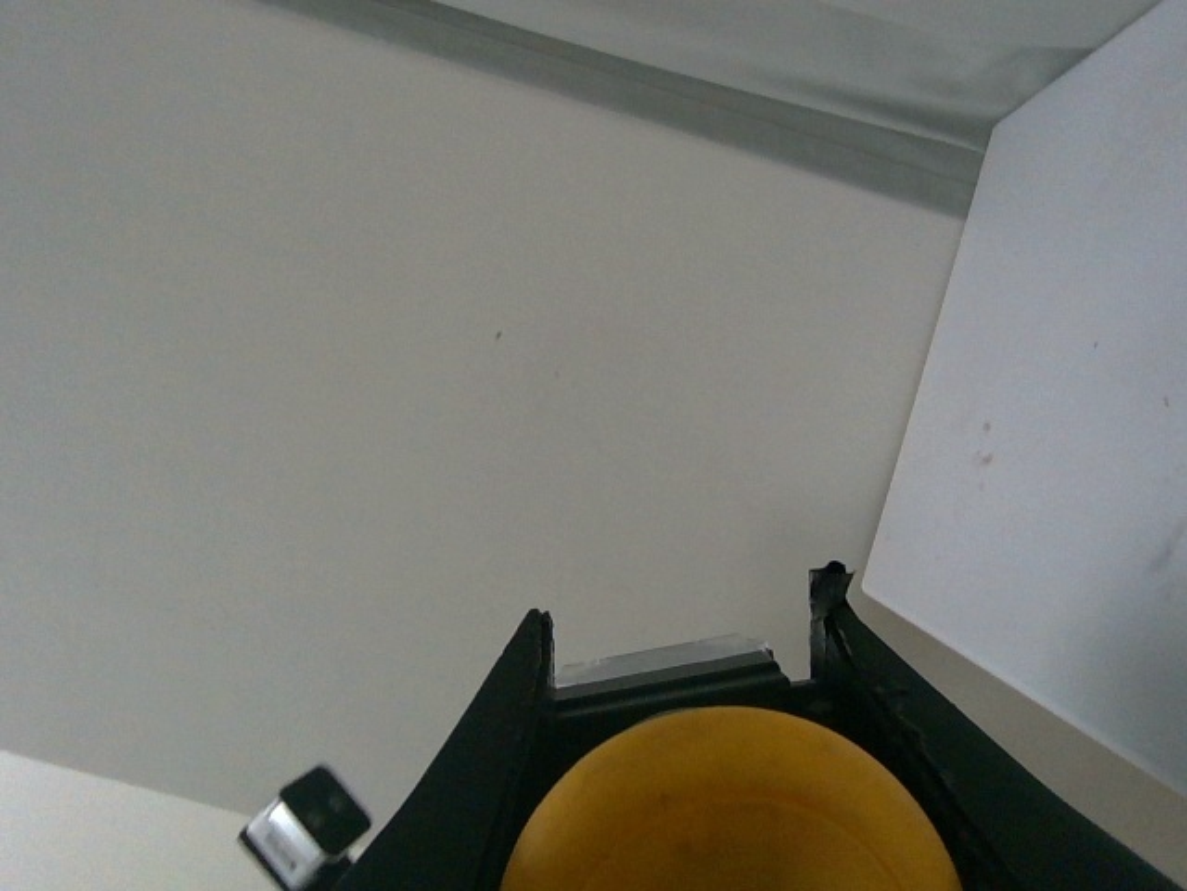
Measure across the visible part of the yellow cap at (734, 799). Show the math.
True size: about 3.3 cm
Opposite edges: (544, 799), (913, 799)
Apparent size = 913 - 544 = 369 px
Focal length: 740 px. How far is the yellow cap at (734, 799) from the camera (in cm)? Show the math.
Distance from the camera = focal length * true size / apparent size = 740 * 3.3 / 369 = 6.6 cm
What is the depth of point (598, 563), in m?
0.705
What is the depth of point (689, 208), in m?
0.700
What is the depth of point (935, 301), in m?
0.718
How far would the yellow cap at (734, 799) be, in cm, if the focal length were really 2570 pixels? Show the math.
Distance from the camera = focal length * true size / apparent size = 2570 * 3.3 / 369 = 23.0 cm
